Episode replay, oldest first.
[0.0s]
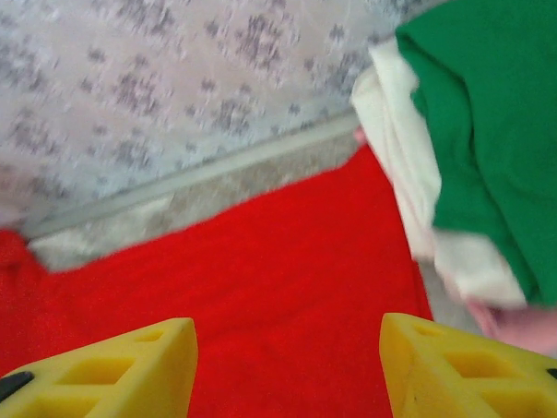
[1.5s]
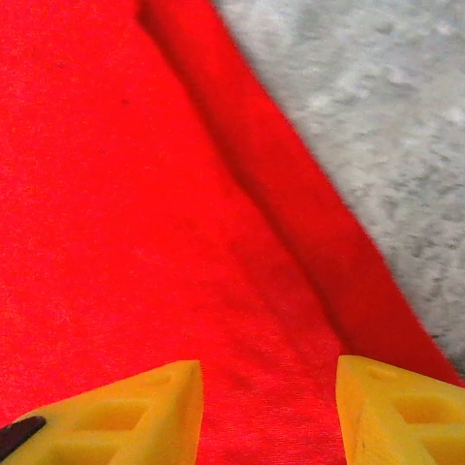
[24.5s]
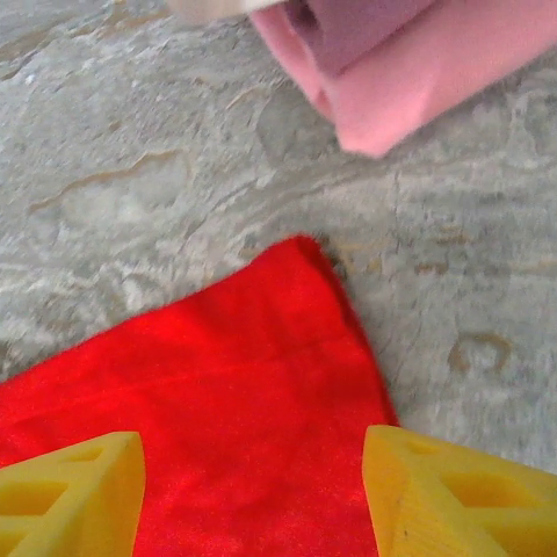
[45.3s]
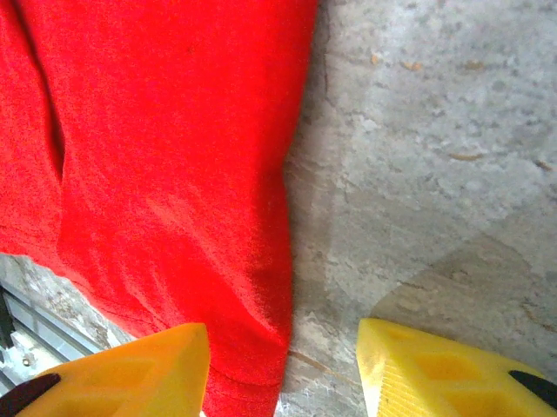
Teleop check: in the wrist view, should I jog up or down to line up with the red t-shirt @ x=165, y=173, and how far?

Up: 3.4 cm.

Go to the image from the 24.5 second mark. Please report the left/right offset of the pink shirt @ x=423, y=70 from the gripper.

Right: 3.6 cm.

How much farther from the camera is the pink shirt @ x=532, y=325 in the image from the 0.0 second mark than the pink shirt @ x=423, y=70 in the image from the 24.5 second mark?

11.6 cm.

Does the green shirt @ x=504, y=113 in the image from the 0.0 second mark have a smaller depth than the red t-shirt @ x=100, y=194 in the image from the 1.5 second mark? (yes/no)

No.

